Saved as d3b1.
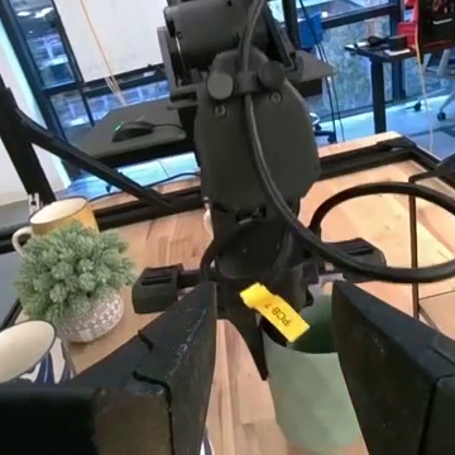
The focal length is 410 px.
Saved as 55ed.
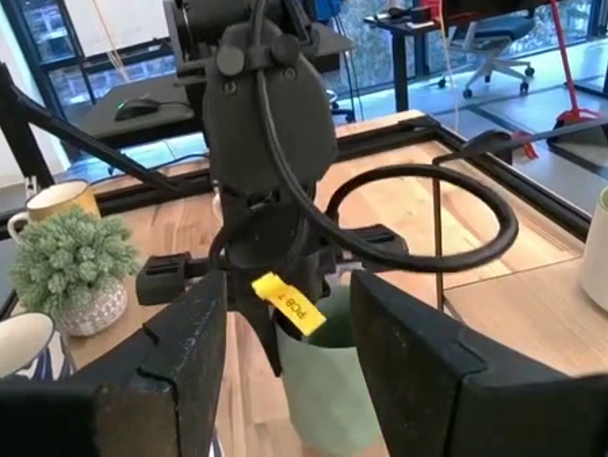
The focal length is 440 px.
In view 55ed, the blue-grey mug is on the left.
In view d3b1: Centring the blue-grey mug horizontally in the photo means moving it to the right.
